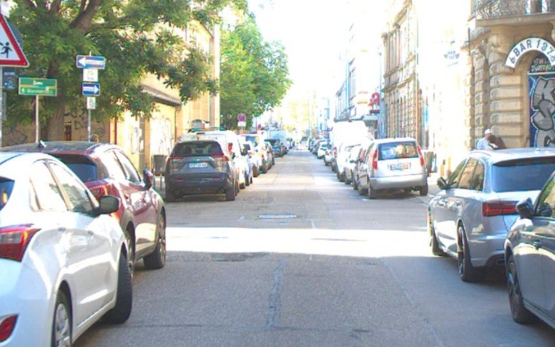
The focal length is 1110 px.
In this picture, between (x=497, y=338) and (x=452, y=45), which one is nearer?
(x=497, y=338)

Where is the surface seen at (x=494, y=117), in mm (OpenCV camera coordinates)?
(6225, -1535, 31659)

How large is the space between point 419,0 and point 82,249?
1815 inches

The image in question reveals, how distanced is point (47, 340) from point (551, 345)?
4018 mm

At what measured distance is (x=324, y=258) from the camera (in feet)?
48.1

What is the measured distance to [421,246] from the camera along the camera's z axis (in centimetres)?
1638

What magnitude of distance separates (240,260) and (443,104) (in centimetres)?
3021

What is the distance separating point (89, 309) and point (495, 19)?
78.1 ft

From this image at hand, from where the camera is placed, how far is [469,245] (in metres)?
12.3

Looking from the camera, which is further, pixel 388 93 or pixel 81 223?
pixel 388 93

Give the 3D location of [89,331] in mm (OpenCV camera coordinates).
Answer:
(-1341, 1072, 8065)

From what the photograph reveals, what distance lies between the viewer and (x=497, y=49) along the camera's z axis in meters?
30.3

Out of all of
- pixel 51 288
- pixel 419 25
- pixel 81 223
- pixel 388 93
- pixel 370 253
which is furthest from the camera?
pixel 388 93

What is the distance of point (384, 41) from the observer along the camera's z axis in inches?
2865

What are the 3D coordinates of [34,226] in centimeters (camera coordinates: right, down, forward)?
(-148, 31, 692)

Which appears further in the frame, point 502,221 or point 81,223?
point 502,221

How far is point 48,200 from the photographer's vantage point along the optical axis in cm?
734

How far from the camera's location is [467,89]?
38144mm

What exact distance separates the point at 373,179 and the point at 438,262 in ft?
55.5

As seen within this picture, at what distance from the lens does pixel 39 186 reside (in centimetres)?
735

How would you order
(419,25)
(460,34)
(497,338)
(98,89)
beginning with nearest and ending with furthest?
(497,338)
(98,89)
(460,34)
(419,25)

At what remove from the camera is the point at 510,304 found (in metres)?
10.7

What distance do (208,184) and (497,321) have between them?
20394mm
